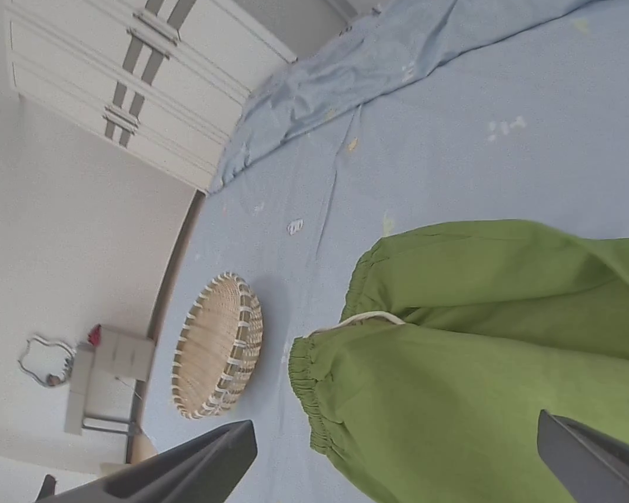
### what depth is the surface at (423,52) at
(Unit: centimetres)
47.7

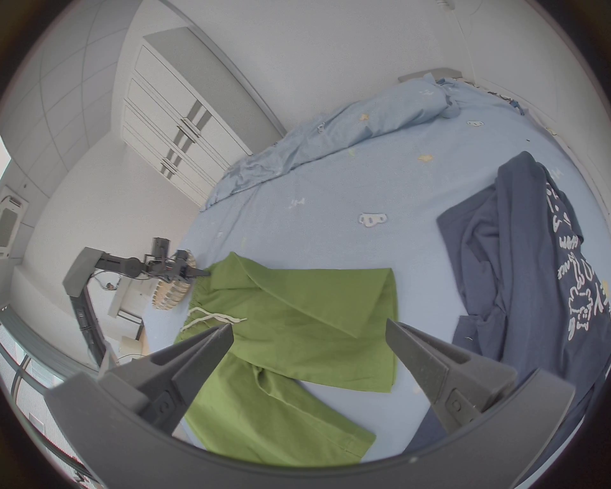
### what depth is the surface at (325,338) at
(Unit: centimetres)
20.0

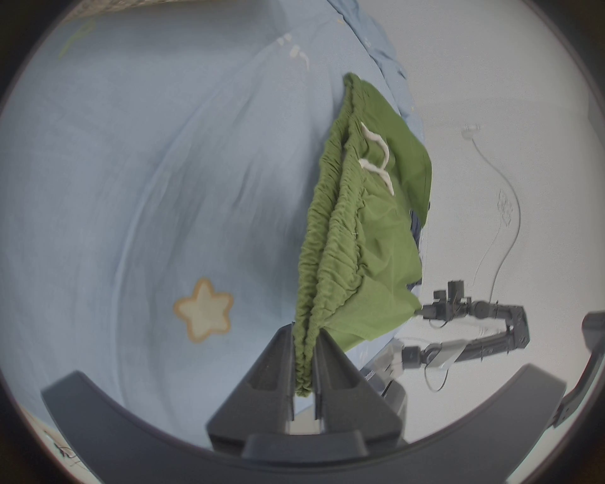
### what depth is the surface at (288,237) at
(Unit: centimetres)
12.5

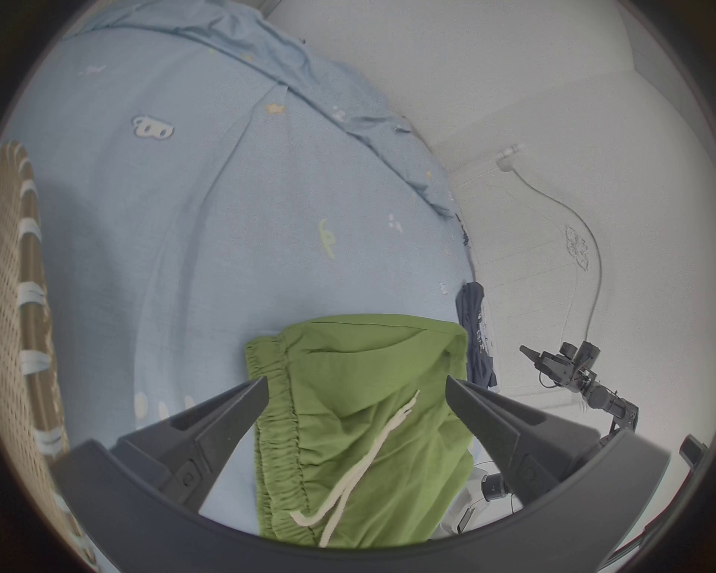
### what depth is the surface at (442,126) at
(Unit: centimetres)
117.7

